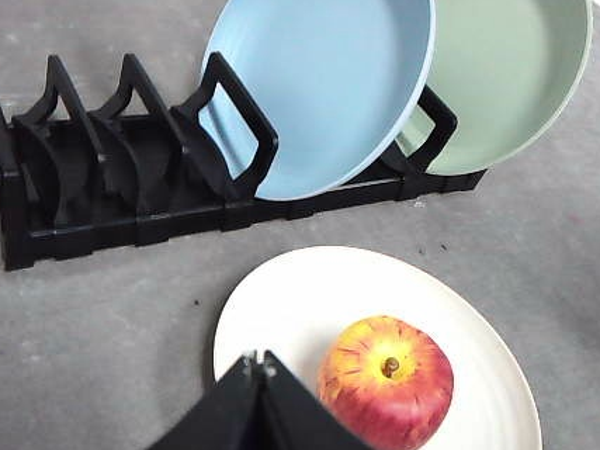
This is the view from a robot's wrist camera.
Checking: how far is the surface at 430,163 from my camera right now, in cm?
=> 53.7 centimetres
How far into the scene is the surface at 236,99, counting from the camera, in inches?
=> 18.0 inches
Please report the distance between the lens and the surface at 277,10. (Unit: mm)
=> 493 millimetres
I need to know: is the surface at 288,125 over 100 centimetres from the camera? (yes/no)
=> no
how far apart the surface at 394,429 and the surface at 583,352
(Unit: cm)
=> 23.0 centimetres
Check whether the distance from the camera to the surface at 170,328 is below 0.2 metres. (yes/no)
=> no
